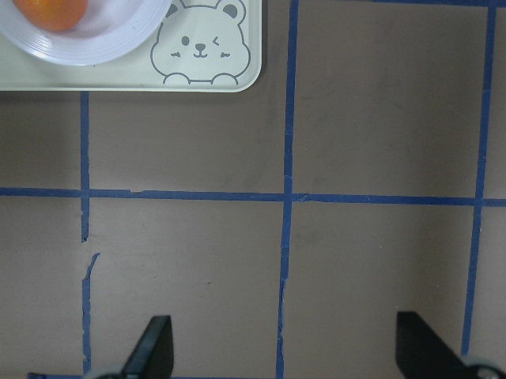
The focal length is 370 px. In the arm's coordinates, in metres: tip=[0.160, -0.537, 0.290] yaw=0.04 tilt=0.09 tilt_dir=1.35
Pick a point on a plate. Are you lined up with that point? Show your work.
Plate: pixel (113, 27)
Spot straight below the gripper: (260, 230)
Gap right in the picture ≈ -0.163 m
Gap up in the picture ≈ 0.242 m
Picture right, in the arm's axes = (cos(yaw), sin(yaw)) = (cos(0.04), sin(0.04)) = (0.999, 0.040)
Picture up, in the arm's axes = (-sin(yaw), cos(yaw)) = (-0.040, 0.999)
Move = gap right · picture right + gap up · picture up = -0.163 · (0.999, 0.040) + 0.242 · (-0.040, 0.999) = (-0.173, 0.235) m
New position = tip + move = (0.160, -0.537) + (-0.173, 0.235) = (-0.013, -0.302) m
Length of the move = √((-0.173)² + 0.235²) = 0.292 m
Lined up (within 0.02 m)? 0.292 ≥ 0.02, so no
